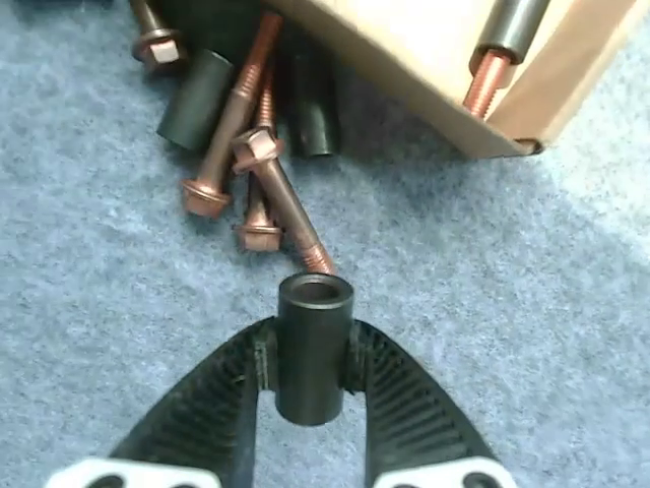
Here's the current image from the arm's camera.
**Question:** Is pixel [578, 125] nearer the camera than pixel [165, 45] is?
**Answer:** No

**Question:** Pixel [122, 117]: more than 10 cm from the lens or not?
**Answer:** Yes

**Question:** Given 10 cm, is pixel [279, 175] nearer the camera than that?
**Answer:** No

**Question:** Could you estimate how far pixel [118, 273] is from the camera (centimeters)? Number only.
**Answer:** 18.0

**Question:** Compute the depth of pixel [51, 354] in camera coordinates. (in centimeters) Number only.
**Answer:** 18.4

**Question:** Can you tell how far pixel [192, 120] is from the camera (centimeters)? Number only.
**Answer:** 16.0

**Question:** If you measured straight from pixel [279, 175] to pixel [578, 125] with a ruler, what would you get (centimeters)? Number only.
**Answer:** 12.0

**Question:** Estimate the true distance between pixel [118, 273] and pixel [165, 45]. (in centimeters) Number only.
**Answer:** 8.7

